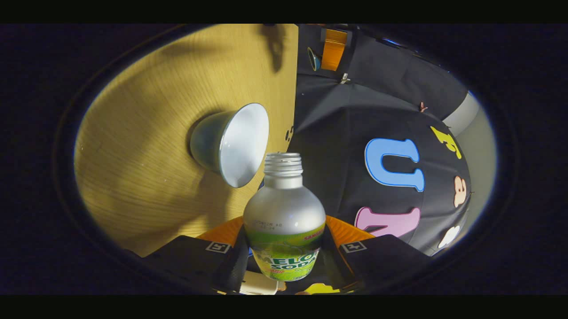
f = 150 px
measured depth of the surface at [304, 219] (cm) = 8.7
point-to-point distance the surface at [377, 120]–the surface at [341, 212] (cm) = 47.5
the surface at [341, 212] depth (from camera) (cm) = 42.0
distance from camera to the surface at [353, 140] (cm) = 54.0
farther item, the surface at [339, 134] vs the surface at [283, 259] = surface at [339, 134]
distance camera to the surface at [377, 120] (cm) = 50.9
